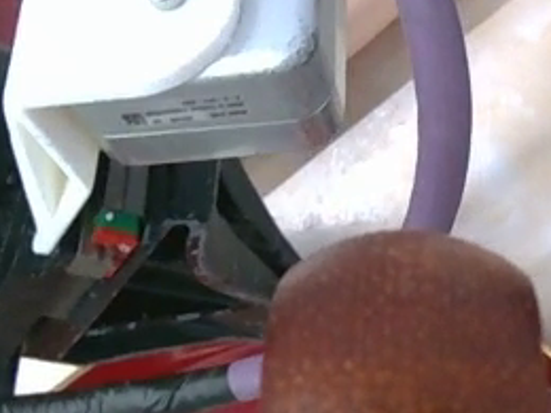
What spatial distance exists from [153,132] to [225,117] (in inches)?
0.44

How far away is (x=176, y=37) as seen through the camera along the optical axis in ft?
0.432

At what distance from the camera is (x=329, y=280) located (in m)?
0.078

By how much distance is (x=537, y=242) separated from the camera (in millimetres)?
273

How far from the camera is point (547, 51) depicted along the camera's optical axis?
28.5cm

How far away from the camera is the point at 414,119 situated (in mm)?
302

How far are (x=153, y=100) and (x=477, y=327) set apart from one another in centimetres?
7.4

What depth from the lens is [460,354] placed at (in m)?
0.071

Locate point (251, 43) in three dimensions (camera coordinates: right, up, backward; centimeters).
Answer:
(-0.3, 2.3, -13.1)

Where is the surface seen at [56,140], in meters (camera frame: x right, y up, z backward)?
(-0.031, 0.010, -0.144)

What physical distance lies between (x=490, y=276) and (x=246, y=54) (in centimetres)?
6.4

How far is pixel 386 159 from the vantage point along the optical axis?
30.3cm

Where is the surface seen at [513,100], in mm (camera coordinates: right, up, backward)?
(77, 34, -287)

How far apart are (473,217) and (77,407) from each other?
149mm

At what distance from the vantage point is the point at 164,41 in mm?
132

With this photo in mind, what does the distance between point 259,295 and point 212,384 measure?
0.250 ft

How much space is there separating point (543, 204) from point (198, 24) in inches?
6.79

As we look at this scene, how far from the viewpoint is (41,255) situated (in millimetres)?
183
